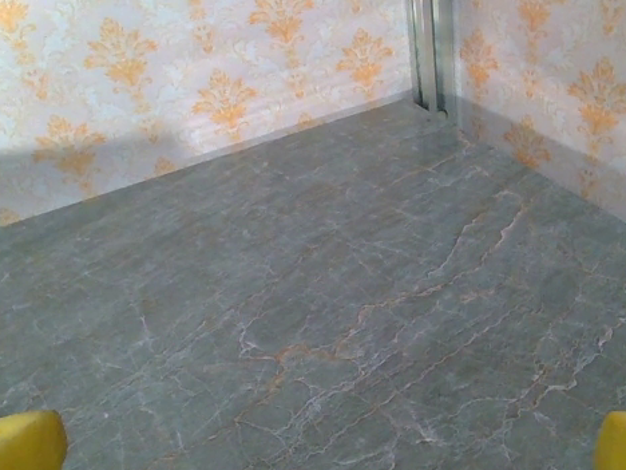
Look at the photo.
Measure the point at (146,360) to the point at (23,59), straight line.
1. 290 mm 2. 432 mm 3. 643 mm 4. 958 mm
1. 290 mm
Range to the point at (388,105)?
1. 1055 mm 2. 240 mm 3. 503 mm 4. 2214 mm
3. 503 mm
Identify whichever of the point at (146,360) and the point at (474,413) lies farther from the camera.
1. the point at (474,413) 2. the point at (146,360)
2. the point at (146,360)
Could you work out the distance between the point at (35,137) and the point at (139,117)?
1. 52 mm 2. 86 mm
2. 86 mm
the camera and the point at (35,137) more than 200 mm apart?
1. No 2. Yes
2. Yes
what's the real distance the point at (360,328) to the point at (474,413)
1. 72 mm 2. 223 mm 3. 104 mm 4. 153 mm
1. 72 mm
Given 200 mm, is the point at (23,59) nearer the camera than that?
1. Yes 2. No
2. No
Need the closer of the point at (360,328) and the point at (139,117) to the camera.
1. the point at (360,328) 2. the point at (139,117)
1. the point at (360,328)
